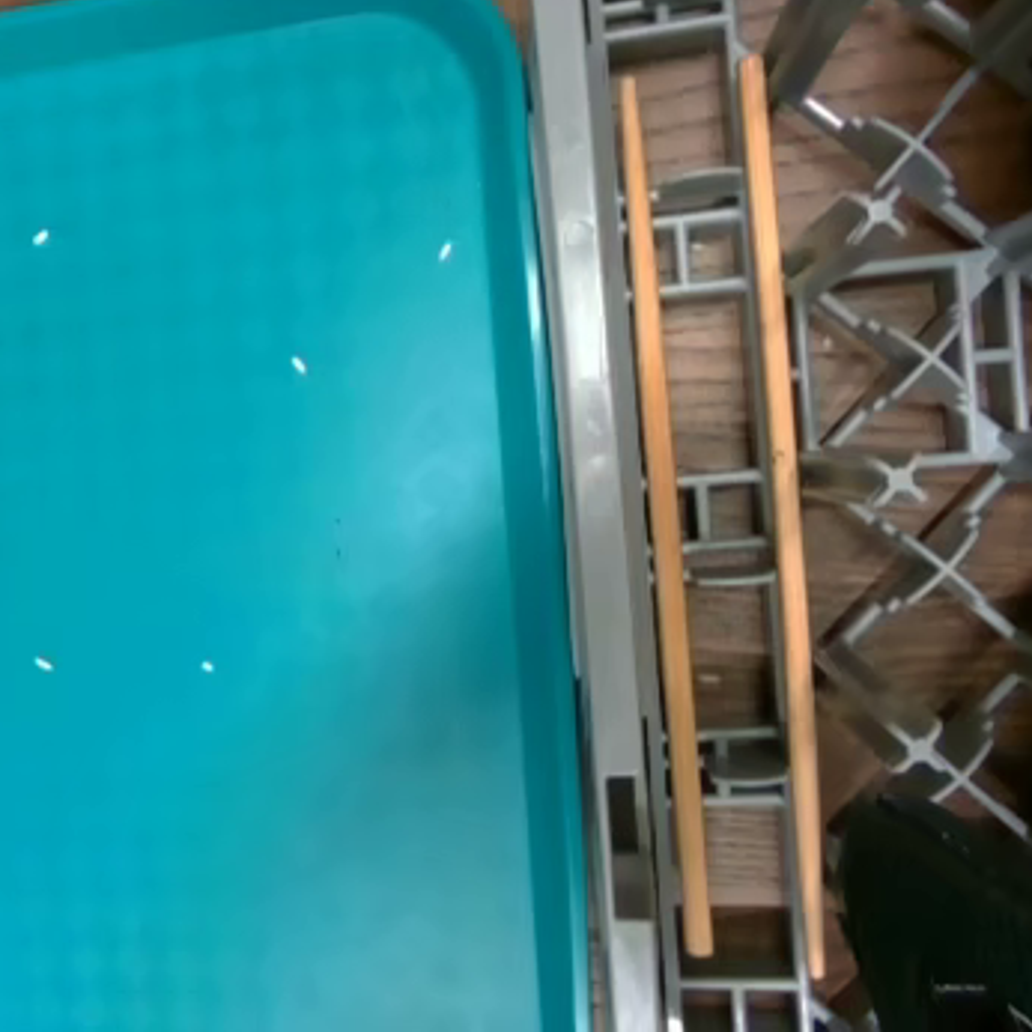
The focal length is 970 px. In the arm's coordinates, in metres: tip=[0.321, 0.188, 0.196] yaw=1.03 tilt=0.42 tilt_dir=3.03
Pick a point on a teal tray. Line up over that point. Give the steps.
Teal tray: at (108, 305)
Going straight down, the gripper lands at: (516, 580)
Gap right in the image ≈ -0.133 m
Gap up in the image ≈ 0.085 m
Image right, in the arm's axes = (cos(yaw), sin(yaw)) = (cos(1.03), sin(1.03)) = (0.515, 0.857)
Image up, in the arm's axes = (-sin(yaw), cos(yaw)) = (-0.857, 0.515)
Move = gap right × image right + gap up × image up = -0.133 × (0.515, 0.857) + 0.085 × (-0.857, 0.515) = (-0.141, -0.070) m
Goal = tip + move = (0.321, 0.188) + (-0.141, -0.070) = (0.180, 0.118) m
Distance to move = √((-0.141)² + (-0.070)²) = 0.157 m
Already lined up (within 0.02 m)? 0.157 ≥ 0.02, so no
